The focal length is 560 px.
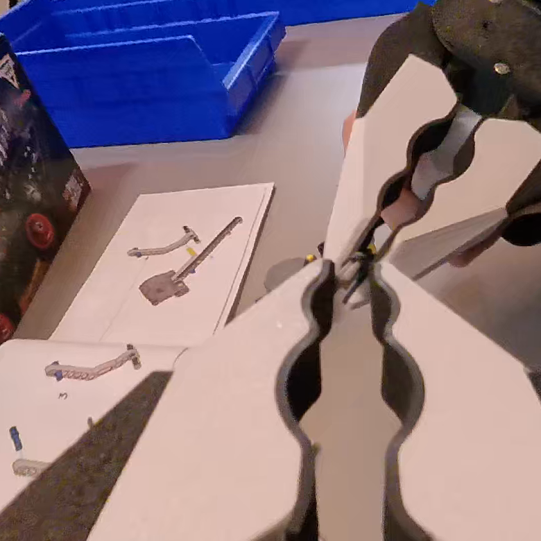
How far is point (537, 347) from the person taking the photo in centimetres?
29.8

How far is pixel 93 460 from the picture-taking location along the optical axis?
0.082 meters

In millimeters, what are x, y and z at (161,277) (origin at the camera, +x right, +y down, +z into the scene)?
(-76, 9, 435)

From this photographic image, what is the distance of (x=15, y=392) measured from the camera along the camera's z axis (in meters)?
0.341

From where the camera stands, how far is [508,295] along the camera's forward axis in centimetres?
33.4

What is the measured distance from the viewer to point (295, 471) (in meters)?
0.076

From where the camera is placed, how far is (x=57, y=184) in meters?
0.518

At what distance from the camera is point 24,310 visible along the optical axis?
44.6 cm

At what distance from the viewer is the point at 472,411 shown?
0.270 ft

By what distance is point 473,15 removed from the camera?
0.735 ft
